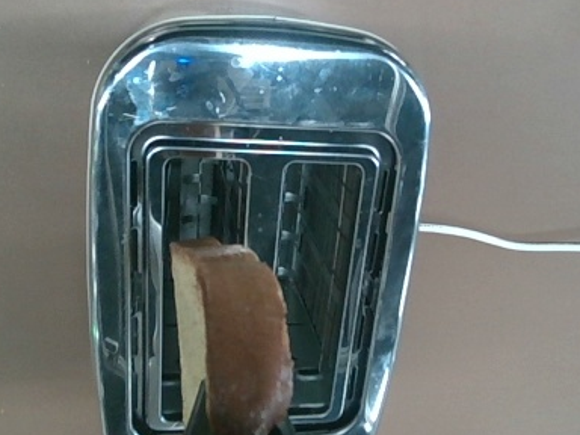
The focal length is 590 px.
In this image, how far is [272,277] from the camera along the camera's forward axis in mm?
145

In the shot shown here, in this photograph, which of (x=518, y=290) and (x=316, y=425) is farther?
(x=518, y=290)

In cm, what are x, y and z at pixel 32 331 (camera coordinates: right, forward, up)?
(-20.4, 46.2, -9.0)

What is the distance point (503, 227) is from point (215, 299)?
1.380 ft

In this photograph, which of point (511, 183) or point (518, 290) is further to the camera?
point (518, 290)

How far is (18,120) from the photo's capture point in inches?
15.84

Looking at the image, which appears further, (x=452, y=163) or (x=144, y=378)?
(x=452, y=163)

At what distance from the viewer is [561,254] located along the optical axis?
1.734ft

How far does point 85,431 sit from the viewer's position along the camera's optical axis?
0.505 metres

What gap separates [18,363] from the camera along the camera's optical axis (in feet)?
1.542

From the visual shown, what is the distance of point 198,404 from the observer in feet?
0.467

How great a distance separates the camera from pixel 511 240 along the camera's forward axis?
0.513 meters

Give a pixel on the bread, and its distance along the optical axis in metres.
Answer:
(237, 345), 0.135 metres

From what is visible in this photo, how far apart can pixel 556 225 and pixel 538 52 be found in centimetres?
15.6

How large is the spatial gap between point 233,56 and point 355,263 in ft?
0.387

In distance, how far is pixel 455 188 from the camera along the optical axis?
484 millimetres

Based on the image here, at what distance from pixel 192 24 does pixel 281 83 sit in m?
0.044

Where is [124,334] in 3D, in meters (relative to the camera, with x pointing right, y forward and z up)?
(-0.078, 0.275, -0.055)

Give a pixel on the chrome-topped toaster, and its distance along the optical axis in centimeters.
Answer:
(252, 89), 24.5 centimeters
